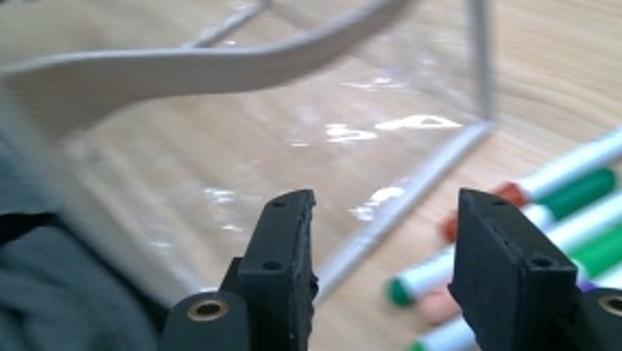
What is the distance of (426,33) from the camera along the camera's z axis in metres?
0.354

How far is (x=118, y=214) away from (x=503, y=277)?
0.283 meters

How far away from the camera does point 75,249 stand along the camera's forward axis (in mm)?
335

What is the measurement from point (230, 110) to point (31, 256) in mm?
171

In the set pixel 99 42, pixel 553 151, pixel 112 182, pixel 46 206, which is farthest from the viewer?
pixel 99 42

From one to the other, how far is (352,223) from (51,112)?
0.576 feet

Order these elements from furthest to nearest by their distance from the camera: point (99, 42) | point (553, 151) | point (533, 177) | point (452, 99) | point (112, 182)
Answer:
1. point (99, 42)
2. point (112, 182)
3. point (452, 99)
4. point (553, 151)
5. point (533, 177)

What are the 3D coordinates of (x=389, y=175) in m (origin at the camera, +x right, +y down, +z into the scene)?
(0.047, 0.000, 0.282)

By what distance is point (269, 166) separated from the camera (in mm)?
308

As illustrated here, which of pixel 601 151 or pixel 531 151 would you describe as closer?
pixel 601 151

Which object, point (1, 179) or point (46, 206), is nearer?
point (46, 206)

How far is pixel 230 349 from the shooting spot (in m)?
0.060

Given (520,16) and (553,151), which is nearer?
(553,151)

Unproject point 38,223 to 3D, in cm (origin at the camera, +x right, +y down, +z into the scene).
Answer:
(-20.0, 3.6, 36.0)

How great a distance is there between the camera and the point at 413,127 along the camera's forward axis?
0.300 m

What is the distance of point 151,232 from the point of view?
29.6 centimetres

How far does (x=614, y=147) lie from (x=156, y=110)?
30.8 cm

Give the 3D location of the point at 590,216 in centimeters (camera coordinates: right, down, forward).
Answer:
(13.7, 2.0, 22.2)

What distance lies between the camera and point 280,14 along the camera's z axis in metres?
0.411

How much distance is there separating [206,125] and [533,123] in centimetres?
22.0

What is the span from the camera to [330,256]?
0.257m

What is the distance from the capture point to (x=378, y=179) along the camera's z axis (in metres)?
0.282

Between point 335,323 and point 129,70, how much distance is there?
161 millimetres
